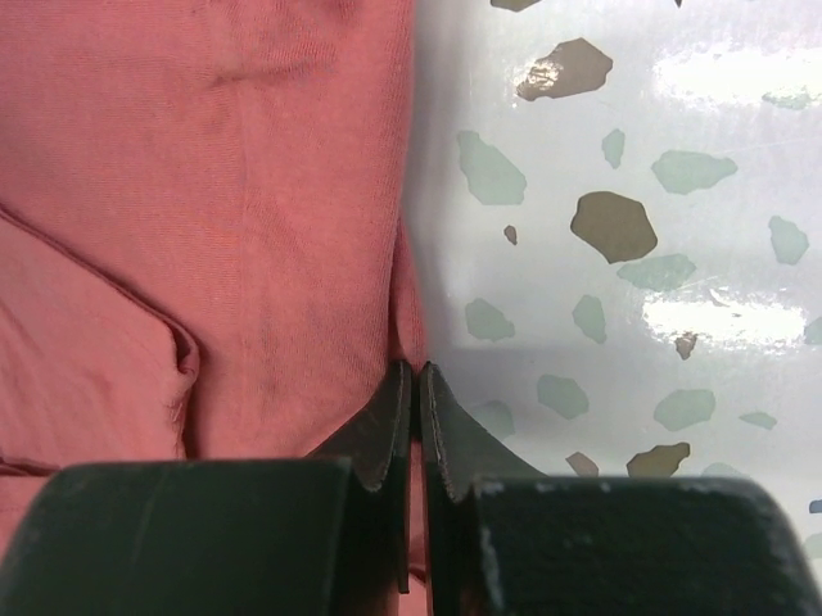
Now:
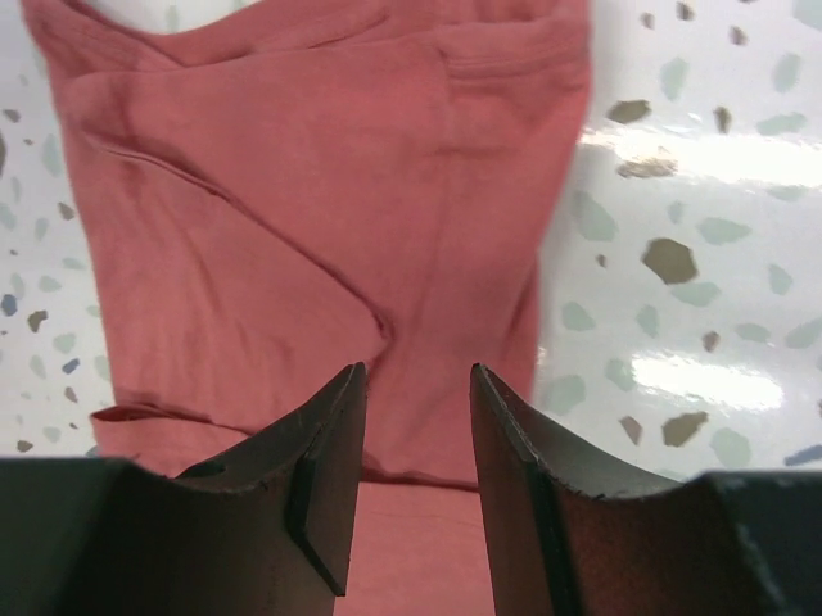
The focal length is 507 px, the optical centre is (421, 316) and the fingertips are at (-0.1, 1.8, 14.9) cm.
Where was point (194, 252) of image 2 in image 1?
out of view
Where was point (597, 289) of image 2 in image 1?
[510, 278]
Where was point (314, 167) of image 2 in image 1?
[64, 131]
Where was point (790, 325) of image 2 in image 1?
[809, 310]
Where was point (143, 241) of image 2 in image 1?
out of view
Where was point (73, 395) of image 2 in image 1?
out of view
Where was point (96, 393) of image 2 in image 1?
out of view
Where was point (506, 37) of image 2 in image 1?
out of view
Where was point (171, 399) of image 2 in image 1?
[13, 451]
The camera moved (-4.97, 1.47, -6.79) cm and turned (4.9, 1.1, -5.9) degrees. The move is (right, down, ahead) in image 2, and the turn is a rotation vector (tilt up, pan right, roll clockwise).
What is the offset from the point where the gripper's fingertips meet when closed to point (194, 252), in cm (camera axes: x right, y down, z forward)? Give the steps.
In image 1: out of view, so can't triangulate
Depth by eye ~ 24.3 cm
Right of the camera = (x - centre x) * depth / focal length = (194 - 421) * 24.3 / 507 = -10.9 cm
Down from the camera = (y - centre y) * depth / focal length = (252 - 316) * 24.3 / 507 = -3.1 cm
From the fingertips = (right, down, depth) - fingertips = (-10.9, -3.1, 24.3) - (-0.1, 1.8, 14.9) = (-10.8, -4.9, 9.4) cm
If I closed now, would that point be between the fingertips? no
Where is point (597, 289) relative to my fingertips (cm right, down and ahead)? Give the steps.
In image 1: (510, 278)
Lens distortion: small
Corrected for the turn = (510, 278) rotated by (-4.9, -1.1, 5.9) degrees = (501, 330)
Parallax in x = 501 - 597 = -96 px
Pixels from centre = 501 - 421 = 80 px
Depth = (focal length * move right - pixels from centre * move ahead) / parallax = (507 * (-4.97) - 80 * (-6.79)) / (-96) = (-2519.79 - (-543.2)) / (-96) = -1976.59 / (-96) = 20.6 cm
Right of the camera = (x - centre x) * depth / focal length = (597 - 421) * 20.6 / 507 = 7.2 cm
Down from the camera = (y - centre y) * depth / focal length = (289 - 316) * 20.6 / 507 = -1.1 cm
From the fingertips = (right, down, depth) - fingertips = (7.2, -1.1, 20.6) - (-0.1, 1.8, 14.9) = (7.3, -2.9, 5.7) cm
If I closed now, would that point be between the fingertips? no
